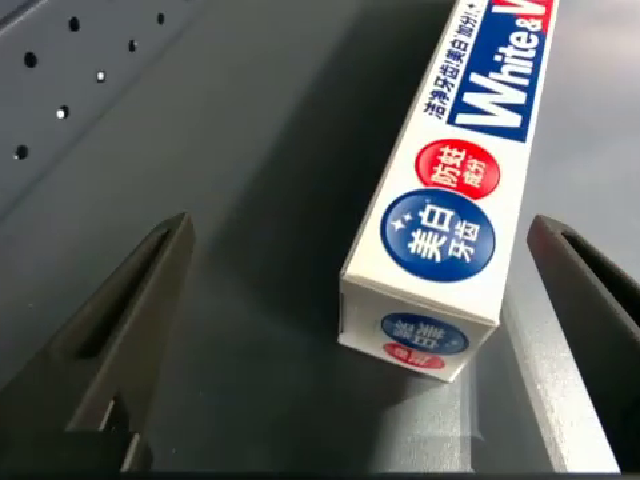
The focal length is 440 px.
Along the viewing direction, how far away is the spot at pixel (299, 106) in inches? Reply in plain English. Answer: Approximately 8.4 in.
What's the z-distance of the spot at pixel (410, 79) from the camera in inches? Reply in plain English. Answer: It's 8.4 in away.
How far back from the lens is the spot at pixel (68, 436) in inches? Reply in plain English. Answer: I'd estimate 2.6 in.
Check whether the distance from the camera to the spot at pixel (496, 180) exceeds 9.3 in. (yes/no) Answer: No
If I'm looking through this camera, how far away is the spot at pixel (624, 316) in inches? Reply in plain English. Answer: 3.3 in, roughly.
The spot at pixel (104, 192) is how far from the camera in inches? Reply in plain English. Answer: Its depth is about 7.5 in.
